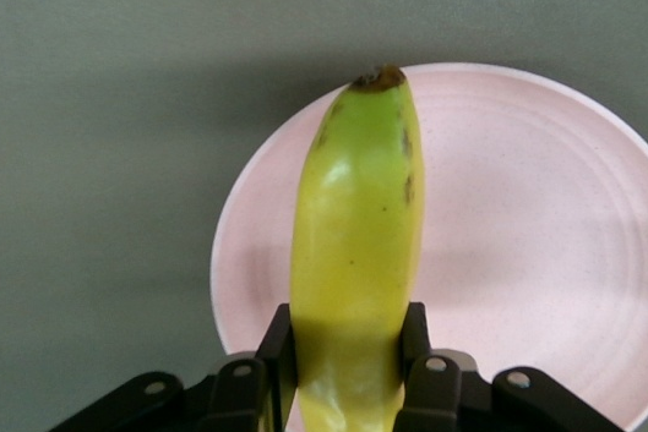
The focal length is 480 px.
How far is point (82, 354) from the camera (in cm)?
25.0
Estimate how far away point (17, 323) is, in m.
0.248
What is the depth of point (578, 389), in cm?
21.5
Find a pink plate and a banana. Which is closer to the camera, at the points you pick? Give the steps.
Pink plate: pixel (564, 227), depth ≈ 20.1 cm
Banana: pixel (355, 214), depth ≈ 12.1 cm
Comparison: 12.1 < 20.1
Answer: banana
